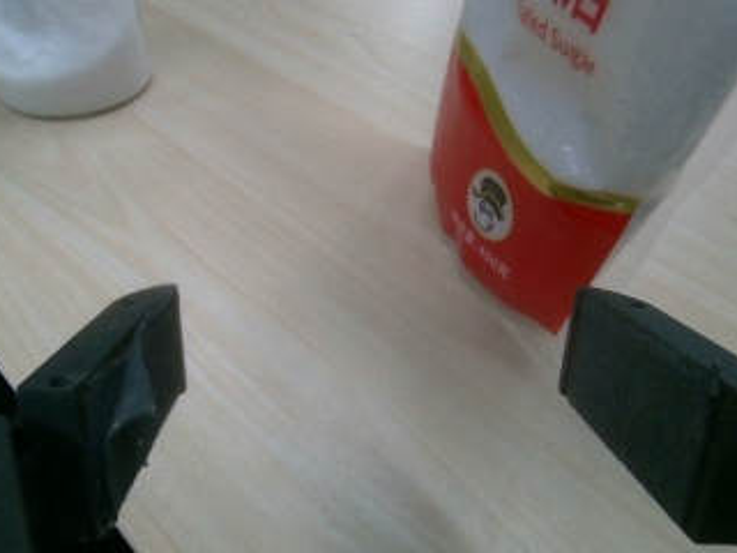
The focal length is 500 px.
Going straight from the upright pouch at (574, 148) to the spot at pixel (526, 314) covers 60 millimetres.
From the spot at pixel (344, 450) to the spot at pixel (675, 238) it is 167 millimetres.
Relative to the camera, the upright pouch at (574, 148) sits at a depth of 127 millimetres.
The distance from the camera to the spot at pixel (526, 314) is 168 millimetres.
